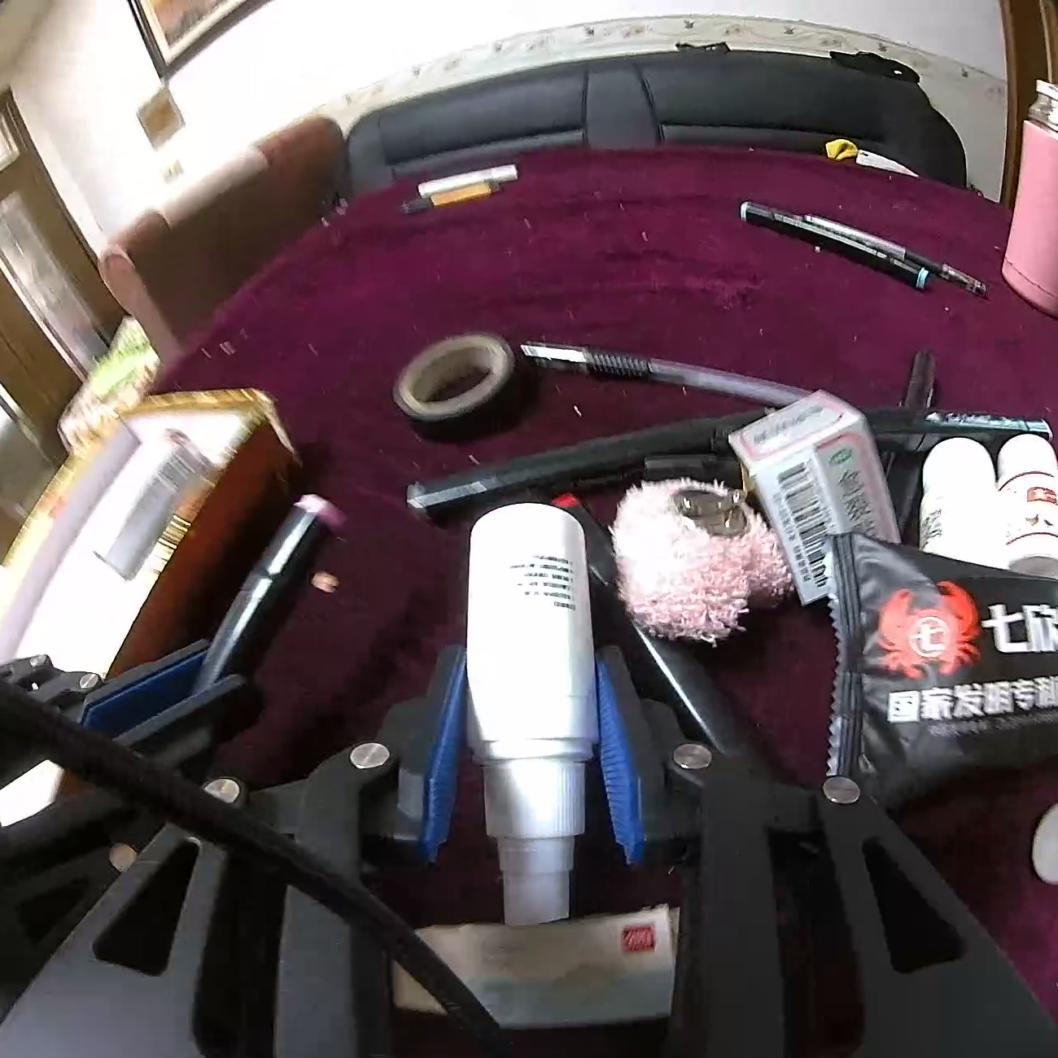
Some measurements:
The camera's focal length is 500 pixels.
Q: Measured against the white carton at pixel (x=811, y=465), does the white dropper bottle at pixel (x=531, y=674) sit left or right in the frame?
A: Left
Q: Down or up in the picture: which way must the white dropper bottle go to end up at the white carton at pixel (x=811, y=465)?
A: Up
Q: Does the white dropper bottle have a width above 6 centimetres? Write 1 for yes and 0 for no.
A: 0
